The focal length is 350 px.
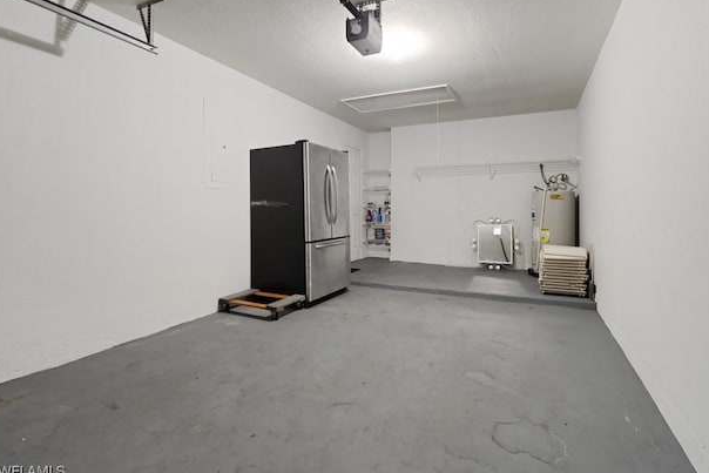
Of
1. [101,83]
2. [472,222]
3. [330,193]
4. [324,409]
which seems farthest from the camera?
[472,222]

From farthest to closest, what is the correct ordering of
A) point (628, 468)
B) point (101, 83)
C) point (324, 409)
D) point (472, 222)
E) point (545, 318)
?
point (472, 222)
point (545, 318)
point (101, 83)
point (324, 409)
point (628, 468)

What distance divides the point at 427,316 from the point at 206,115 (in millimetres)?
3278

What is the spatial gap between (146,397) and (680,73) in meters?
3.46

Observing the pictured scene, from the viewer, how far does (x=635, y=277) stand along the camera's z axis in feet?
7.94

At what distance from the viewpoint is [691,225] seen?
156cm

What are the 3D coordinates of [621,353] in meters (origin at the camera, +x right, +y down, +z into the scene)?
(2.09, 0.92, 2.70)

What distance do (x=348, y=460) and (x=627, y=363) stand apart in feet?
7.33

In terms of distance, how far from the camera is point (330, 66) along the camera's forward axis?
4092 millimetres

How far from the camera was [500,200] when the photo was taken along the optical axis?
641 centimetres

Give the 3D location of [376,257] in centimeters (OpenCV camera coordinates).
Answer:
(49, 47, 776)

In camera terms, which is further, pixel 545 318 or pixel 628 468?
pixel 545 318

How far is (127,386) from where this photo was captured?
7.72 ft

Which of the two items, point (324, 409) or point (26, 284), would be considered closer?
point (324, 409)

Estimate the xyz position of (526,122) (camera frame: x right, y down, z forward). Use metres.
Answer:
(3.07, -2.03, 6.19)

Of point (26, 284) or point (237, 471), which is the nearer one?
point (237, 471)

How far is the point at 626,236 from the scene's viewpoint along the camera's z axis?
266 cm

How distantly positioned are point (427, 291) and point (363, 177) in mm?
3616

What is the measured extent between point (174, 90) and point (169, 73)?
163 mm

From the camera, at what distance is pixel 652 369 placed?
211cm

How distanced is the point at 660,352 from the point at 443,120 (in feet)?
18.1

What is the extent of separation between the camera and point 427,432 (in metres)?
1.81

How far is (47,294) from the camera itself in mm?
2620
